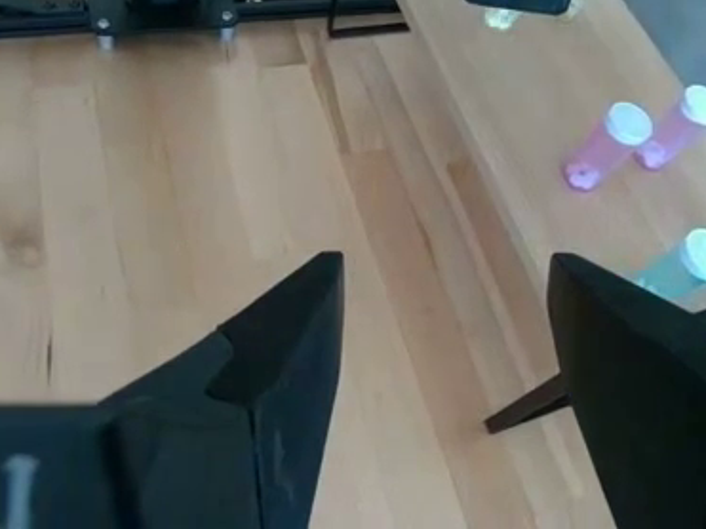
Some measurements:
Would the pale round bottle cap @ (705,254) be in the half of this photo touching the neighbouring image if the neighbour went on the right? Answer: yes
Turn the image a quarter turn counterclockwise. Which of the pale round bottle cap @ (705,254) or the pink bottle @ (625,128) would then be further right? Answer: the pale round bottle cap
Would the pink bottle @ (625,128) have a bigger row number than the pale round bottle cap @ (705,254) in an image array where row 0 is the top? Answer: no
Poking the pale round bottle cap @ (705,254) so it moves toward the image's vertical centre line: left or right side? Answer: right
